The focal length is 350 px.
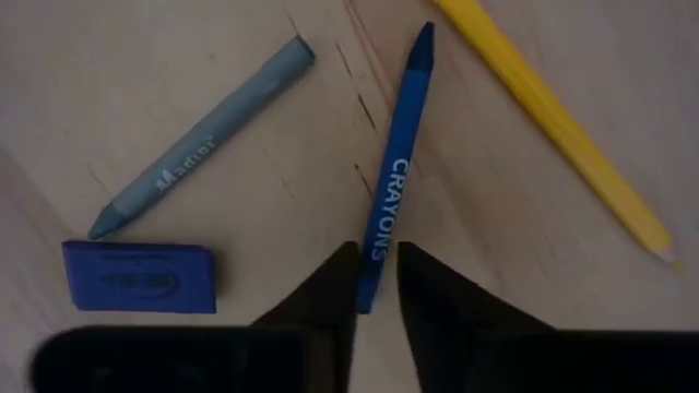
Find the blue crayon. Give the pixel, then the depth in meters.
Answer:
(390,195), 0.104 meters

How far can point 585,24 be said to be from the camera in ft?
0.33

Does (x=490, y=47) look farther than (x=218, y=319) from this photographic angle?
No

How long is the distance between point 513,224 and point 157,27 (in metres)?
0.12

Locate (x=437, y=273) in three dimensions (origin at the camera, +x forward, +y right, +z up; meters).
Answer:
(0.081, 0.020, -0.017)

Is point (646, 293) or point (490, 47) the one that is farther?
point (646, 293)

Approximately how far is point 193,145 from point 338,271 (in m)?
0.06

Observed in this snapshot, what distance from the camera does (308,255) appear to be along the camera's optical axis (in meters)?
0.12

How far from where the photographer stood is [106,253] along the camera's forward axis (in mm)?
108

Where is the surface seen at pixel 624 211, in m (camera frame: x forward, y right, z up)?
(0.110, 0.086, -0.004)

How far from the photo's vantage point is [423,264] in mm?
86

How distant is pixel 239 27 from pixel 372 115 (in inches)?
1.80

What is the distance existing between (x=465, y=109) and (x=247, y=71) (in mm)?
66

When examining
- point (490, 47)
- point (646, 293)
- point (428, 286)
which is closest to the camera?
point (428, 286)

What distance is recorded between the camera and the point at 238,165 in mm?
109

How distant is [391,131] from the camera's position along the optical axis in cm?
10.2

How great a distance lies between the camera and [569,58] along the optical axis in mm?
104

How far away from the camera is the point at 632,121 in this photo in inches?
4.23
